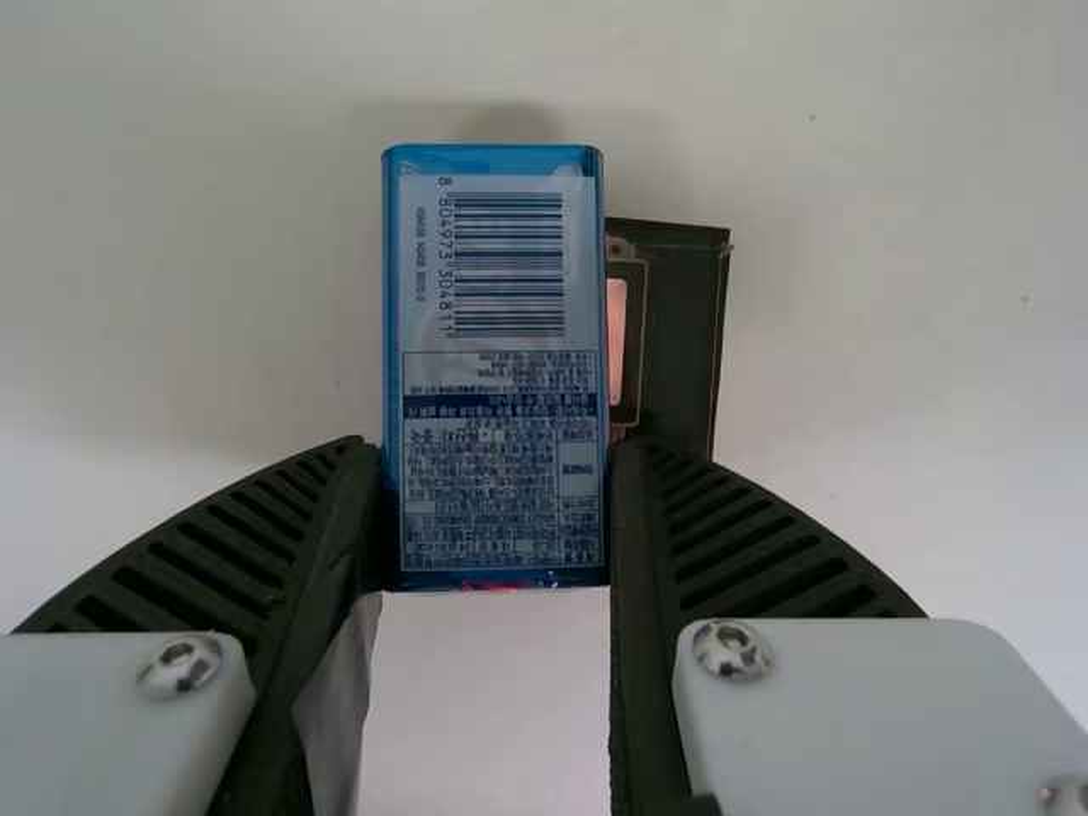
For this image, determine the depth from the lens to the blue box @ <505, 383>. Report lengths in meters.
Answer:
approx. 0.116 meters
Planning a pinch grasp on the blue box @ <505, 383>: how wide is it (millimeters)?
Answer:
approx. 39 millimeters
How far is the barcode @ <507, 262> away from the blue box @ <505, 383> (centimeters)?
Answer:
approx. 2.1 centimeters
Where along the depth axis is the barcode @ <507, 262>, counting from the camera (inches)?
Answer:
approx. 4.5 inches
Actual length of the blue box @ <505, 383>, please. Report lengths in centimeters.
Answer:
approx. 7.7 centimeters
